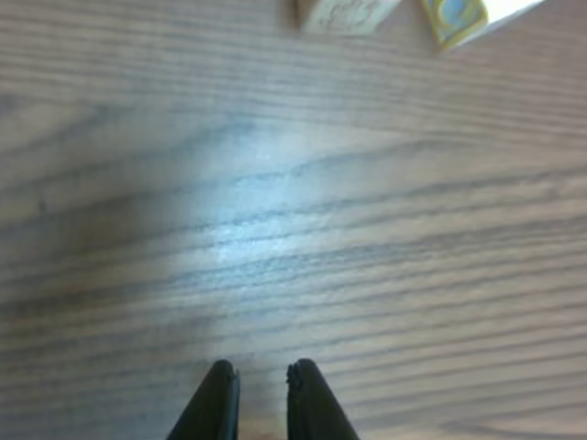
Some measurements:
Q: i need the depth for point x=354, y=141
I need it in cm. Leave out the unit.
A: 18.3
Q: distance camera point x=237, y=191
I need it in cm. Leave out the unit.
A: 16.8
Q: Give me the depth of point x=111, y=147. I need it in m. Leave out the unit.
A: 0.156
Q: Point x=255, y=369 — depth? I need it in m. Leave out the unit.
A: 0.167
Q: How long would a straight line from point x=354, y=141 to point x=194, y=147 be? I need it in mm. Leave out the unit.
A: 64
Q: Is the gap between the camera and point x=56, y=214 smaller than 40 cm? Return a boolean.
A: True
